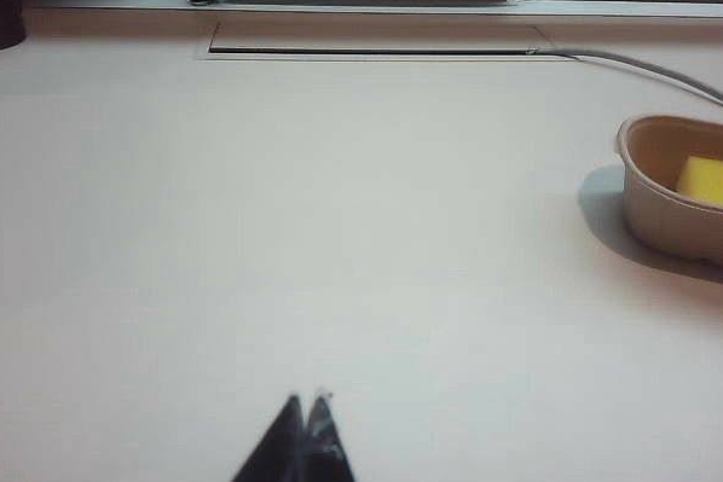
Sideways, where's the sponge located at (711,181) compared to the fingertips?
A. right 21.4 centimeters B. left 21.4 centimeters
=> A. right 21.4 centimeters
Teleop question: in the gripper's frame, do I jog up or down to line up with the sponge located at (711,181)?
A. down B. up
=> A. down
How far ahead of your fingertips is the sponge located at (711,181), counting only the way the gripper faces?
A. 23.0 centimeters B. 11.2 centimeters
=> A. 23.0 centimeters
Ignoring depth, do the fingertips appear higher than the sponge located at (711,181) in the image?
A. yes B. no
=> B. no
